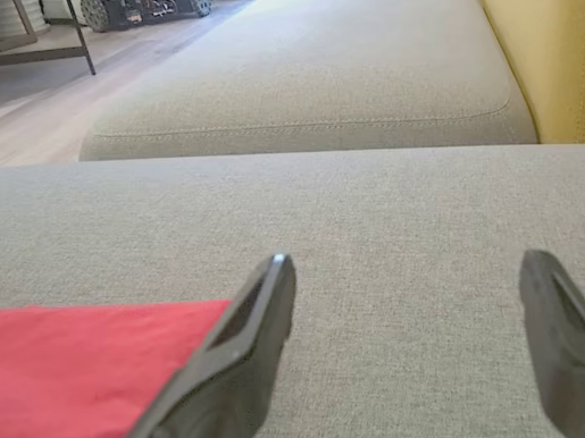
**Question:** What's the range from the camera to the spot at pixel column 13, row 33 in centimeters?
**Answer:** 335.2

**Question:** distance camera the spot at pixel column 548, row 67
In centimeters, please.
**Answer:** 57.9

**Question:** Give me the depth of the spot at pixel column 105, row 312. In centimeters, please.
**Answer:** 24.7

